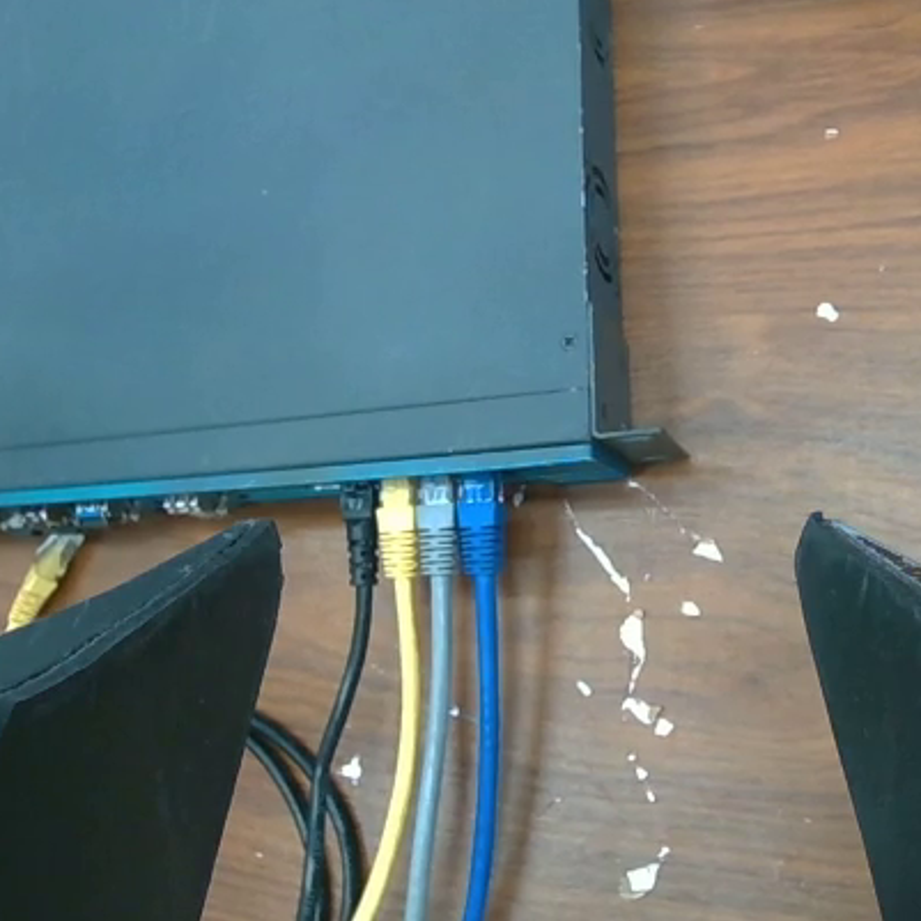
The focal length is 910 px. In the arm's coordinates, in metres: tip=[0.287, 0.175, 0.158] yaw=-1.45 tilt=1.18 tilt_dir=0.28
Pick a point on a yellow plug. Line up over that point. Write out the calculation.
Yellow plug: pixel (396, 506)
Where the gripper would land: (702, 604)
Error right in the image ≈ -0.088 m
Error up in the image ≈ 0.030 m
Image right, in the arm's axes = (cos(yaw), sin(yaw)) = (cos(-1.45), sin(-1.45)) = (0.121, -0.993)
Image up, in the arm's axes = (-sin(yaw), cos(yaw)) = (0.993, 0.121)
Move = error right × image right + error up × image up = -0.088 × (0.121, -0.993) + 0.030 × (0.993, 0.121) = (0.019, 0.091) m
Target = tip + move = (0.287, 0.175) + (0.019, 0.091) = (0.306, 0.266) m
Length of the move = √(0.019² + 0.091²) = 0.093 m
Lined up before the move (within 0.02 m)? 0.093 ≥ 0.02, so no
